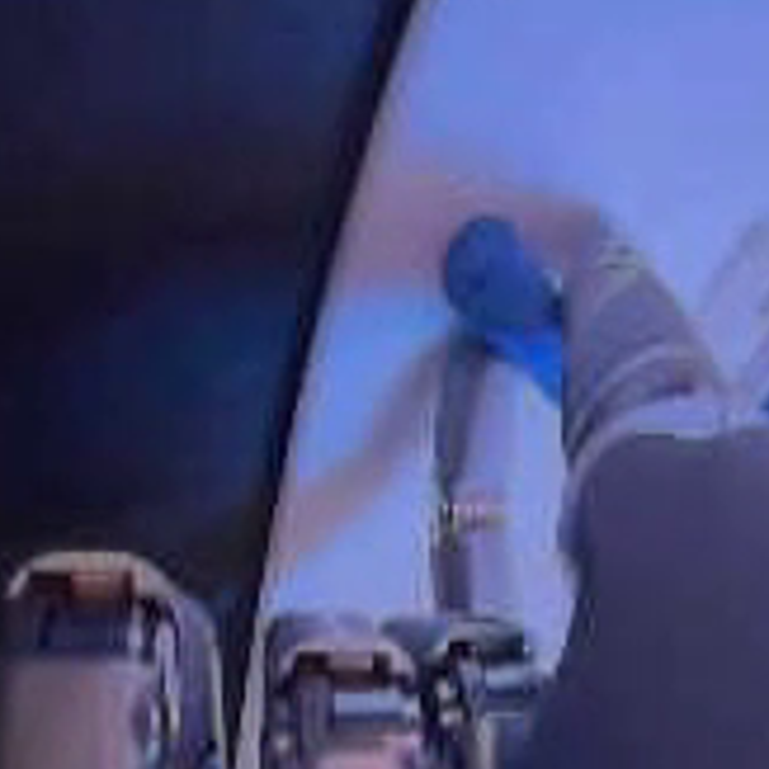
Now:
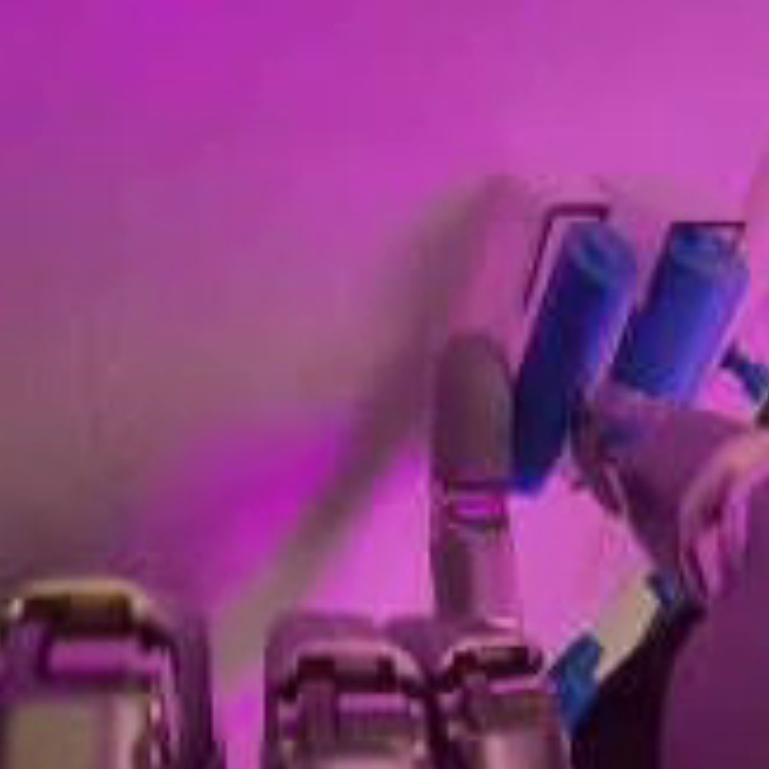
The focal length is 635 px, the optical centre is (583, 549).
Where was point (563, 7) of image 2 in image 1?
out of view
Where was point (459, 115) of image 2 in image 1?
out of view
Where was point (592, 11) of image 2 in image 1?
out of view
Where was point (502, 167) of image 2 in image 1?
out of view
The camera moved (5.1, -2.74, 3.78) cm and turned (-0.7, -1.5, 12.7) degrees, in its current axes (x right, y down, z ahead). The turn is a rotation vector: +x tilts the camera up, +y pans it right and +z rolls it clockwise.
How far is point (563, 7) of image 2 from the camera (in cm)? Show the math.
In image 1: out of view, so can't triangulate
Estimated depth ~ 9.7 cm
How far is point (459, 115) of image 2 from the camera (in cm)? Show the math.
In image 1: out of view, so can't triangulate
Estimated depth ~ 9.7 cm
